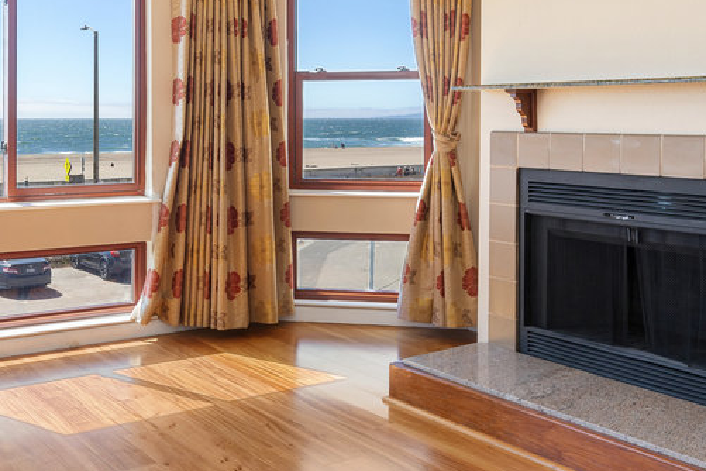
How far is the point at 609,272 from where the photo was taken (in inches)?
156

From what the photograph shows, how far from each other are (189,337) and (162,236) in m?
0.64

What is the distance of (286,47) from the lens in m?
5.55

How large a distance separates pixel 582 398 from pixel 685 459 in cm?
62

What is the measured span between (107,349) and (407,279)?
1.83 meters

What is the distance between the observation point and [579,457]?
3275 mm

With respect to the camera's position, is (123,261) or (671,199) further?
(123,261)

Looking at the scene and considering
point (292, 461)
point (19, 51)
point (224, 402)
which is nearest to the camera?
point (292, 461)

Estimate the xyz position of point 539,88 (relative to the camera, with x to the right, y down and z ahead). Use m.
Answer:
(0.77, -0.63, 3.96)

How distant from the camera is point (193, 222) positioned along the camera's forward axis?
5.17 metres

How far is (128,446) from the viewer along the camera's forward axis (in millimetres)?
3395

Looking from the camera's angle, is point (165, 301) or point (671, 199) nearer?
point (671, 199)

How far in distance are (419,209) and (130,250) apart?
1.75 m

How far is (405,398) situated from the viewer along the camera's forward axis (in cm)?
398

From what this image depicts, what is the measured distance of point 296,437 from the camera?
3.58 metres

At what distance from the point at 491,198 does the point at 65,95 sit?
96.5 inches

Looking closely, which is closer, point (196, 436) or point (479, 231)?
point (196, 436)

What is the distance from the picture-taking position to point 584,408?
345 cm

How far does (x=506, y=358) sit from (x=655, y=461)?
114cm

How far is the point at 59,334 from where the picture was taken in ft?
15.9

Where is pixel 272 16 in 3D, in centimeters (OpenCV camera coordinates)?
(-50, -132, 537)

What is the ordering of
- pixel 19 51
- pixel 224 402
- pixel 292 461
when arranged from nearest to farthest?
pixel 292 461 < pixel 224 402 < pixel 19 51

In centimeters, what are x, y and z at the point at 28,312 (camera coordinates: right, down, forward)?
(-195, 46, 508)
